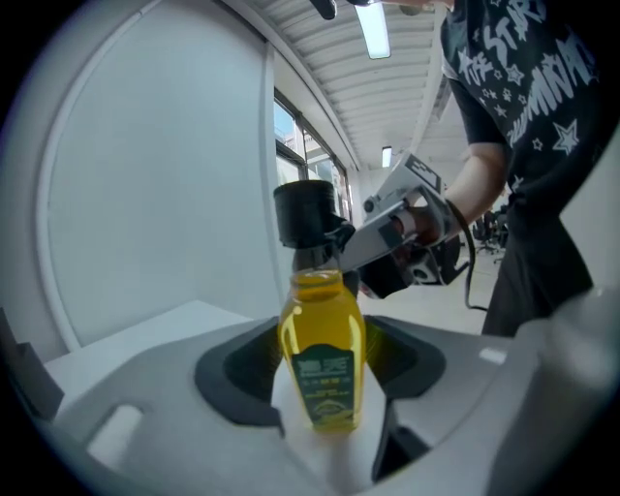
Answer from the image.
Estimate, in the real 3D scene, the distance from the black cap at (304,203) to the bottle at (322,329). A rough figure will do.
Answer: 0.07 m
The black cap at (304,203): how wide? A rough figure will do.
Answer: 0.03 m
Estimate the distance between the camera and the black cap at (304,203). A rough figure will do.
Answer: 0.08 m
